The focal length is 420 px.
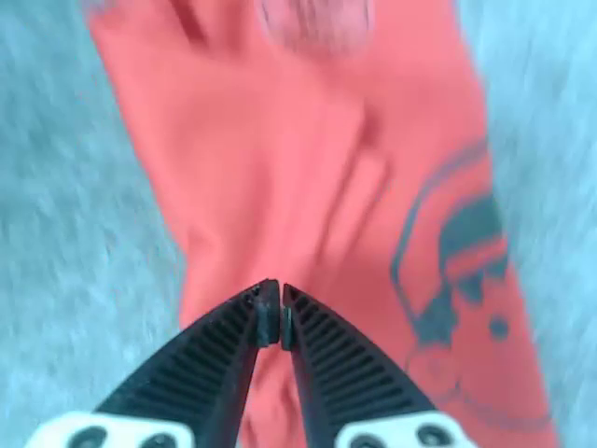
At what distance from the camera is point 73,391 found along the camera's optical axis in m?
0.18

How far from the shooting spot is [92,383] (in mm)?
180

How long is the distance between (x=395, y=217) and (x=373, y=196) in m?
0.01

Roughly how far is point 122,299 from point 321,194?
3.62 inches

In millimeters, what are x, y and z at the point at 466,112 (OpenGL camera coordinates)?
(64, 45, -169)

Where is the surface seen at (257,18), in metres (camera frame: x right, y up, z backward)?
(-0.018, 0.074, -0.151)

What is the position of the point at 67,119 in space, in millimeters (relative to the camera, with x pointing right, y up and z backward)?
(-87, 38, -153)

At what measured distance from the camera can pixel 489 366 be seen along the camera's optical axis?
0.659 ft

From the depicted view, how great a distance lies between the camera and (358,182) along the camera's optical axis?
16.6 cm

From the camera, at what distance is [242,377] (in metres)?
0.10

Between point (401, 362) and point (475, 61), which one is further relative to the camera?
point (401, 362)

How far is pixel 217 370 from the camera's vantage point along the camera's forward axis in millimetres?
93

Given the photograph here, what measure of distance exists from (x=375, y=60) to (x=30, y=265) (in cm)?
15.6

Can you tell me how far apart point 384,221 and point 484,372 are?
0.303 ft

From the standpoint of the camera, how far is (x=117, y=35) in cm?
14.5

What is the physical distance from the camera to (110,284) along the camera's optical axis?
0.17 metres

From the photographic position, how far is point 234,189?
154 millimetres

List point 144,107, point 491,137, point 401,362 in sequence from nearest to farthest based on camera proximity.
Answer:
point 144,107, point 491,137, point 401,362

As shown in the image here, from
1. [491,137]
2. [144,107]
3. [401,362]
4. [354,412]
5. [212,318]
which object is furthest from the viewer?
[401,362]

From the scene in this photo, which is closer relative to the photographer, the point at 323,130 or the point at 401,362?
the point at 323,130

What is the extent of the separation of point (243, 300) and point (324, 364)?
1.37 inches

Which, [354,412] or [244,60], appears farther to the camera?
[244,60]

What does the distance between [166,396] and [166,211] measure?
0.305 feet
